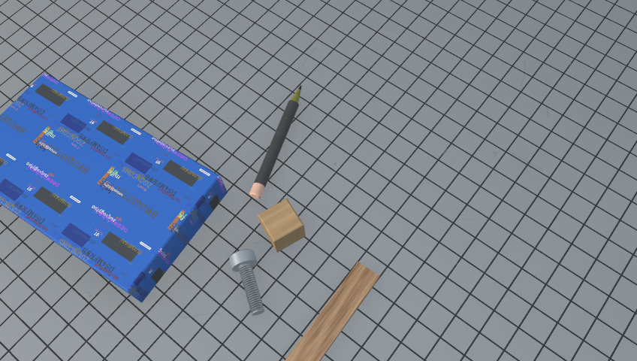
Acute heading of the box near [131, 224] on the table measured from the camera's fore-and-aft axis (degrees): 53
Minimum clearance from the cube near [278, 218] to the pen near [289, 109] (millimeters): 16
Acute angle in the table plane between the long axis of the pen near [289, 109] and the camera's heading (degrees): 23
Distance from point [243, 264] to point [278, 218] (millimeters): 33
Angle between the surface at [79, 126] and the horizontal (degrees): 0
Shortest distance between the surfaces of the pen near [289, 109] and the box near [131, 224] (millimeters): 15
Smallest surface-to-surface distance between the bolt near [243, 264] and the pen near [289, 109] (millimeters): 36
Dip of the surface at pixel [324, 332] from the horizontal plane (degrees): 0
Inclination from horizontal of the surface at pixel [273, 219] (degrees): 0
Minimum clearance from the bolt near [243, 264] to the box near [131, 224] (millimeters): 30
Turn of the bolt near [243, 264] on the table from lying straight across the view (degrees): 72
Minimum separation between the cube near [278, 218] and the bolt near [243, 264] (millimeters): 12
